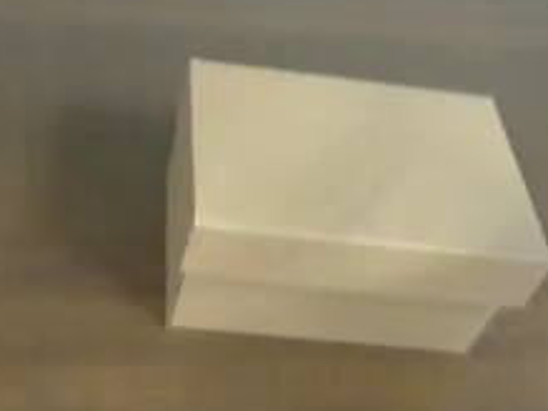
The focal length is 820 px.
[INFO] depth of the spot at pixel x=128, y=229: 53.1 centimetres.
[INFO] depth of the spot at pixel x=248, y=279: 45.1 centimetres.
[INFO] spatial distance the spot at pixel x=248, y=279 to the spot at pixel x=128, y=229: 11.7 centimetres.
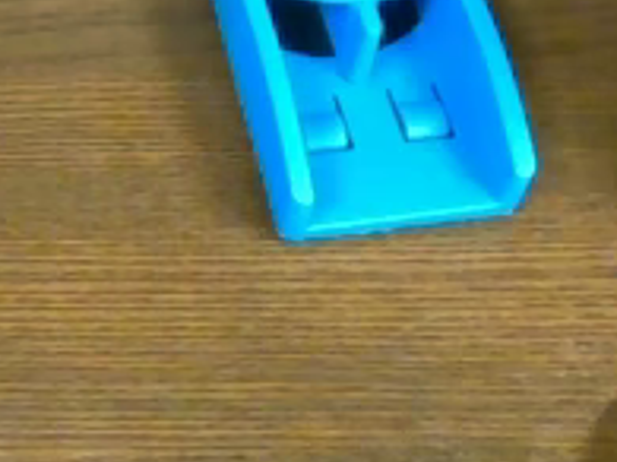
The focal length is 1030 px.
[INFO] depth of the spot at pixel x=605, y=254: 24.0 centimetres.
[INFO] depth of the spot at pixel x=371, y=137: 23.7 centimetres.
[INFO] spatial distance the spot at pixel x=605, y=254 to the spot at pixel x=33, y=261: 12.3 centimetres.
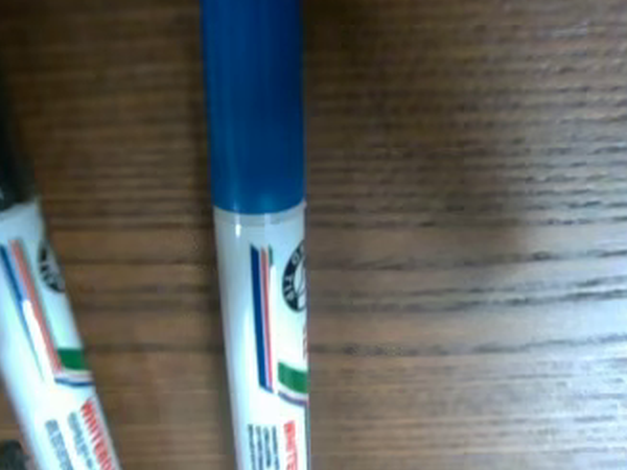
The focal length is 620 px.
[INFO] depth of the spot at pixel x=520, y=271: 11.8 centimetres.
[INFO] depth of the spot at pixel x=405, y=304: 12.2 centimetres.
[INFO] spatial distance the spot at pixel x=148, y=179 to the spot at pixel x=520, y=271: 7.2 centimetres.
